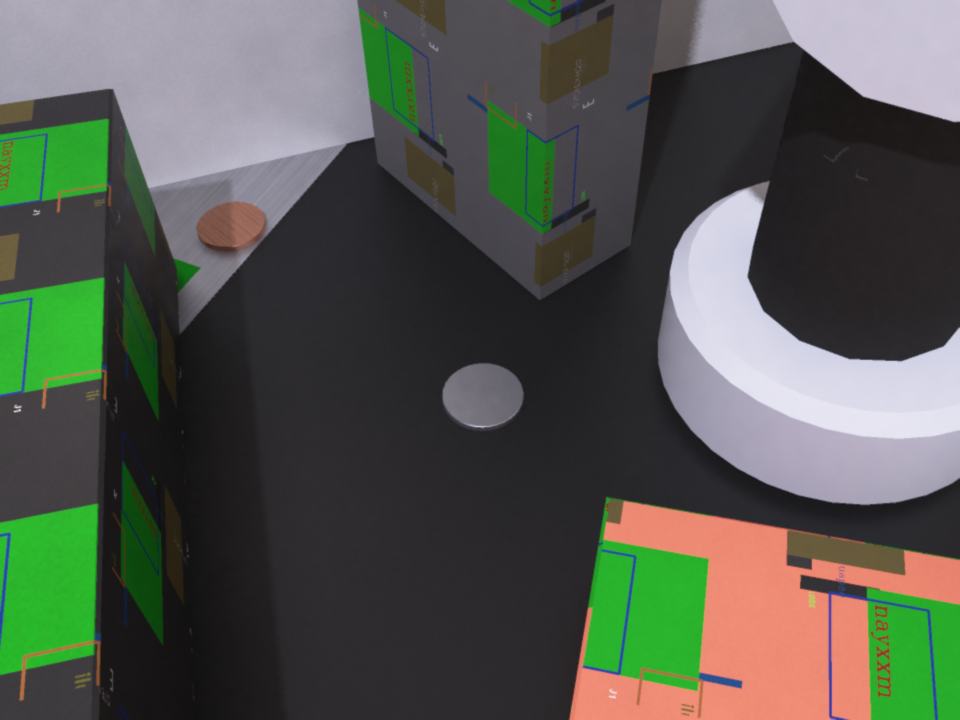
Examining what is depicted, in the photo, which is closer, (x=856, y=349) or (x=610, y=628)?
(x=610, y=628)

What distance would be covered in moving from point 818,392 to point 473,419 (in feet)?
0.28

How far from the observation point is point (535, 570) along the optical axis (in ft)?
0.76

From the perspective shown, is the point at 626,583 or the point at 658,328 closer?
the point at 626,583

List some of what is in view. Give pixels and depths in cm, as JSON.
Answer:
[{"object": "coin", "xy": [231, 226], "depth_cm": 30.9}]

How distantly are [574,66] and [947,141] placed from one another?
0.290 feet

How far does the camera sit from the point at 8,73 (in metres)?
0.28

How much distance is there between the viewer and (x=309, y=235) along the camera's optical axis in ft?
1.02

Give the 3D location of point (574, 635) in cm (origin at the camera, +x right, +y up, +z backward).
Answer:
(2.1, -6.2, -22.2)

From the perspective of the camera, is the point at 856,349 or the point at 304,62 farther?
the point at 304,62

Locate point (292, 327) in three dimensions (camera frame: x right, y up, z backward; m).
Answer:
(-0.054, 0.009, -0.285)

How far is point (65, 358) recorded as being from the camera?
19.2cm

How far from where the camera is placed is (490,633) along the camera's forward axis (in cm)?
22.3

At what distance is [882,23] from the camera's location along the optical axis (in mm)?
159

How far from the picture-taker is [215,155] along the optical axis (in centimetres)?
32.5

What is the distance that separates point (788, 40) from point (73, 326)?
0.29m

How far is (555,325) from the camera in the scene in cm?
28.3

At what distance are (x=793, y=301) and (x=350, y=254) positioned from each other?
13.7 centimetres
